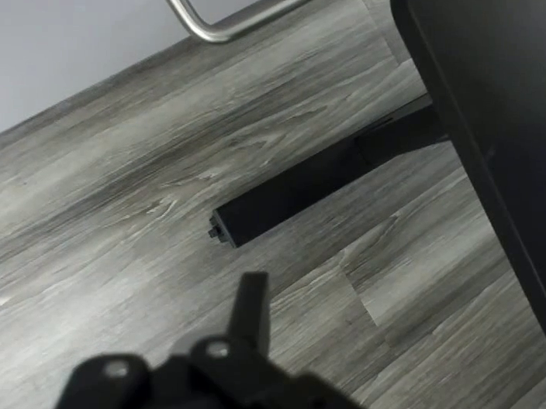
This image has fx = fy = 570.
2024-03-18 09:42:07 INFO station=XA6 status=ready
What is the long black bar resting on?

It is on the grey wood-look floor.

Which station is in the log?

Station XA6

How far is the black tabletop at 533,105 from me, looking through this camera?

10.1in.

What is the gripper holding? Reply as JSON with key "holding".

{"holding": null}

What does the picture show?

A black bar-like foot extends from under a dark tabletop over a grey wood-look floor, with a curved metal bar at the top and part of a black gripper at the bottom.

